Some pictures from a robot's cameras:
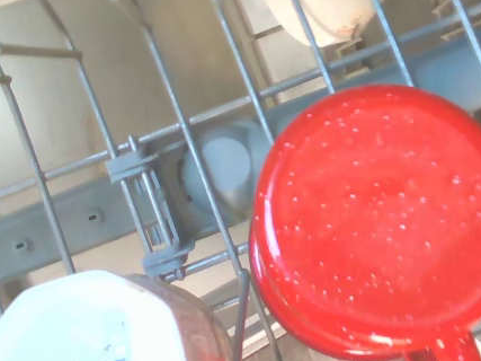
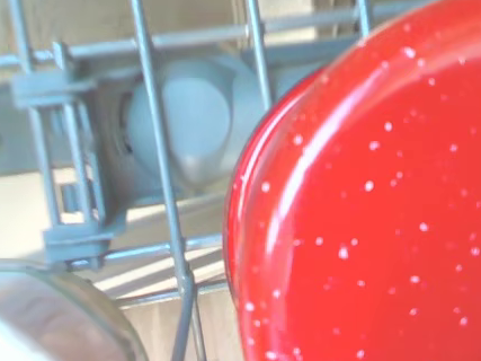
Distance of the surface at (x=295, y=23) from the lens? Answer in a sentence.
Looking through the camera, the surface at (x=295, y=23) is about 0.196 metres away.

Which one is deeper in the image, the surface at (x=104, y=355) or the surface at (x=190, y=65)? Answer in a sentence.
From the camera's viewpoint, the farther of the surface at (x=190, y=65) and the surface at (x=104, y=355) is the surface at (x=190, y=65).

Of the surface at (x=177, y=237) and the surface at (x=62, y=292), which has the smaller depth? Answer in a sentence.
For the surface at (x=177, y=237) versus the surface at (x=62, y=292), closer to the camera is the surface at (x=62, y=292).

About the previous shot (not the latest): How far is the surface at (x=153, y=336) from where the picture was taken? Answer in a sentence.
The z-distance from the camera to the surface at (x=153, y=336) is 0.193 metres.

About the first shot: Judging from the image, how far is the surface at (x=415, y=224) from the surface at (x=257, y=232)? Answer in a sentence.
From the surface at (x=415, y=224) to the surface at (x=257, y=232) it is 0.046 metres.

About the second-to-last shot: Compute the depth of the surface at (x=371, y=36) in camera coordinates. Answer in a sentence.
The photo places the surface at (x=371, y=36) at a depth of 0.636 metres.

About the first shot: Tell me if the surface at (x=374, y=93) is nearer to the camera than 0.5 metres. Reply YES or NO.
YES

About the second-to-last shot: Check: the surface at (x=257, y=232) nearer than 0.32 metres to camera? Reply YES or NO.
YES

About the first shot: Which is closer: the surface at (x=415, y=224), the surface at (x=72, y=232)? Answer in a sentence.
Out of the surface at (x=415, y=224) and the surface at (x=72, y=232), closest to the camera is the surface at (x=415, y=224).

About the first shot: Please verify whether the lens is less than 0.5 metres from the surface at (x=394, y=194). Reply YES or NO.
YES

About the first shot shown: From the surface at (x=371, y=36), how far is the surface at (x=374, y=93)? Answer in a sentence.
The surface at (x=371, y=36) and the surface at (x=374, y=93) are 0.460 metres apart.

